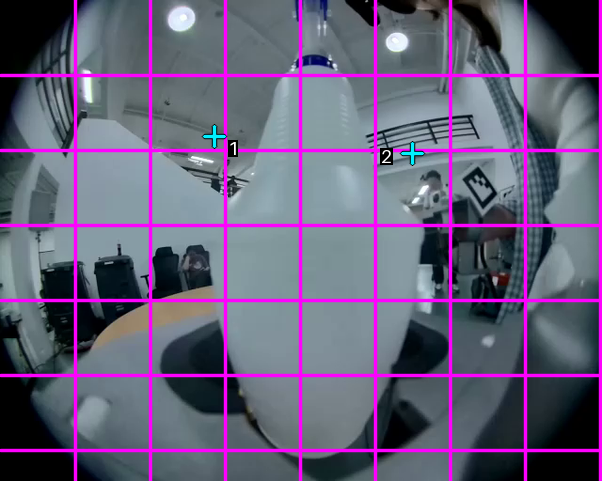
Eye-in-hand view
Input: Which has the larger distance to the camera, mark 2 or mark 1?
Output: mark 1
